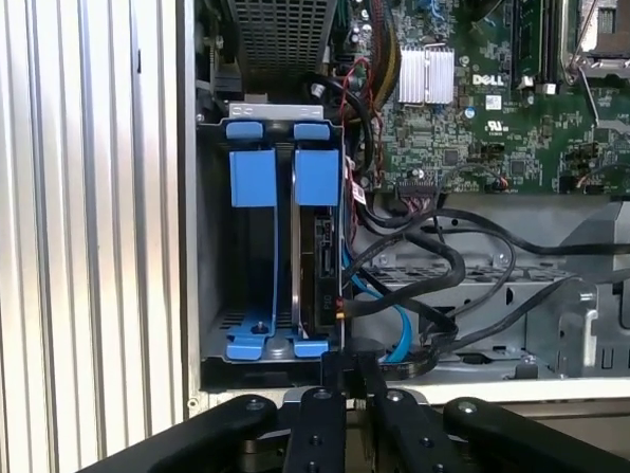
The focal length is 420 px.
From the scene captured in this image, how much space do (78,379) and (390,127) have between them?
0.33m

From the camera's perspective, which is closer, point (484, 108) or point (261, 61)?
point (261, 61)

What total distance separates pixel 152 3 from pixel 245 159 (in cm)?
23.2

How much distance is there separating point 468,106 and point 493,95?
2.3 centimetres

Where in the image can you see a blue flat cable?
(405, 333)

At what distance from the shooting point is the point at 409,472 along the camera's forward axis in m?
0.08

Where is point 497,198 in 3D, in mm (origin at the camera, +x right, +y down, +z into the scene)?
(157, -33, 360)

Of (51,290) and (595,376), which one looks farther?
(51,290)

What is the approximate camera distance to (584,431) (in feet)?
0.66

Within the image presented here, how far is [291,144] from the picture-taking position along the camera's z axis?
0.21 m

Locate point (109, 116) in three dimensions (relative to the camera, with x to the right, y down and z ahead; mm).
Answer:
(-165, -96, 336)

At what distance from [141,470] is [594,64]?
418 millimetres

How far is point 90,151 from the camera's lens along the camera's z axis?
0.34m

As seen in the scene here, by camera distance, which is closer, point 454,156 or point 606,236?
point 606,236

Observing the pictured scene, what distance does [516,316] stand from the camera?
25.6cm

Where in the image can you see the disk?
(321, 260)

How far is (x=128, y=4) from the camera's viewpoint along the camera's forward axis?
336 mm

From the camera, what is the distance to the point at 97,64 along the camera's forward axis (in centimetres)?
33.4

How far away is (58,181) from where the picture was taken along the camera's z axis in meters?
0.33
